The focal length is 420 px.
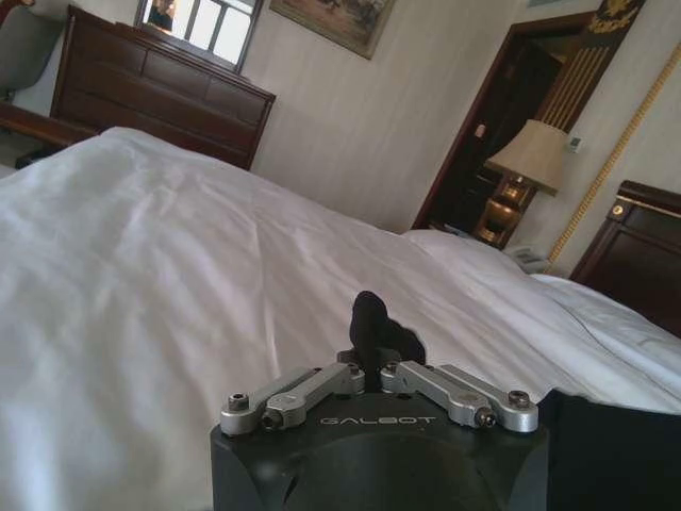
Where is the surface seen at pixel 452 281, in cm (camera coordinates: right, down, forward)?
(31.6, 5.7, 120.6)

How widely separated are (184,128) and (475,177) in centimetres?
235.4

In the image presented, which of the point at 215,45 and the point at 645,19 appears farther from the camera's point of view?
the point at 215,45

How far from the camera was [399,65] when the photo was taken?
126.62 inches

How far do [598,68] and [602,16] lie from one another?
355 mm

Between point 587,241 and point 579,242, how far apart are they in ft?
0.152

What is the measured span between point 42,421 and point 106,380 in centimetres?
6.1

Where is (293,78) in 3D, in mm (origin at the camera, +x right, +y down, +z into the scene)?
(-363, -1342, 3061)

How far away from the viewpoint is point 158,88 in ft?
8.077

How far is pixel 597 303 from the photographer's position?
1.626 meters

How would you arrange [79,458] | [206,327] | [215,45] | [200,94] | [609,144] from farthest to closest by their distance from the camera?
[215,45] > [200,94] > [609,144] > [206,327] > [79,458]

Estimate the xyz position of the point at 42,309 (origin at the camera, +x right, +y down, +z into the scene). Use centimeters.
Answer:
(-28.6, 4.5, 39.6)

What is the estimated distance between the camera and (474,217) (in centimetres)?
357.5

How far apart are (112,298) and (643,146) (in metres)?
2.397

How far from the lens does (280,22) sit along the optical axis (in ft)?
9.507

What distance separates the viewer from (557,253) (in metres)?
2.291

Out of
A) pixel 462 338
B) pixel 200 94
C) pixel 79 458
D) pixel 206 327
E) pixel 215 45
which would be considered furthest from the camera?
pixel 215 45

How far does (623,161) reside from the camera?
2101 mm

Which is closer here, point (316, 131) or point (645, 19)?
point (645, 19)

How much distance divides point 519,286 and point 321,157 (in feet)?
8.021

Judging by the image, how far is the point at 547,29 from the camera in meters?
2.889

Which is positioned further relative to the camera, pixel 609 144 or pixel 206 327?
pixel 609 144

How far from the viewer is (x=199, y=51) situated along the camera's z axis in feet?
9.194
